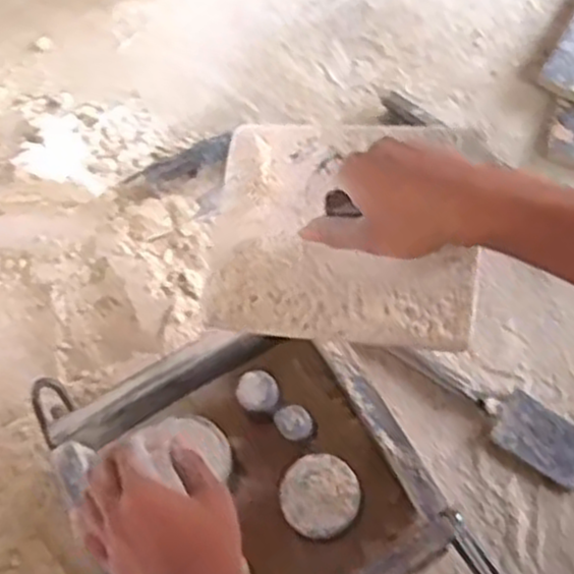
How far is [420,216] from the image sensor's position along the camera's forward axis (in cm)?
45.8

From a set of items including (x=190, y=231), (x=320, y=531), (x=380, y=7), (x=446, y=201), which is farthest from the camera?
(x=380, y=7)

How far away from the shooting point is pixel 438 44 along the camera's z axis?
0.882 metres

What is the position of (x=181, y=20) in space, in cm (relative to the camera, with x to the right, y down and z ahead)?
(-12.6, -31.8, 92.8)

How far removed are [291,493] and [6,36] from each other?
2.159ft

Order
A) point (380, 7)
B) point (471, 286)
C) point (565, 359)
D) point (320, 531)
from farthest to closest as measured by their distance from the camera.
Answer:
point (380, 7), point (565, 359), point (320, 531), point (471, 286)

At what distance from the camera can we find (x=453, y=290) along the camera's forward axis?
54.2cm

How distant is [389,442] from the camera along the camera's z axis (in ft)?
2.006

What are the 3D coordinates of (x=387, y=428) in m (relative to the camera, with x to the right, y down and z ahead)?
(0.078, 0.109, 0.614)

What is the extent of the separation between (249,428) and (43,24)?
0.564 metres

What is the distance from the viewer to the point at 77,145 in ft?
2.770

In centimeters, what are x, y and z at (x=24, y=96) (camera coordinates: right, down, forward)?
(-29.7, -21.8, 90.7)

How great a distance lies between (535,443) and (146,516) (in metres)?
0.371

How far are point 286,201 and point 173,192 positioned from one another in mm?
254

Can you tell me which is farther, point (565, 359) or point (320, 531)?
point (565, 359)

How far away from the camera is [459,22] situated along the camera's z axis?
88.9cm

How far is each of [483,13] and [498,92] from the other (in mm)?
116

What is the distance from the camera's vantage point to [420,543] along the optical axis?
0.582 m

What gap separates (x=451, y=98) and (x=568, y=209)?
48.5cm

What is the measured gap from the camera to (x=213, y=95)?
891 mm

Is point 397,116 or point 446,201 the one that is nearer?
point 446,201

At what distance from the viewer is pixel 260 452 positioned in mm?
678

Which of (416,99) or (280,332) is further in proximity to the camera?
(416,99)
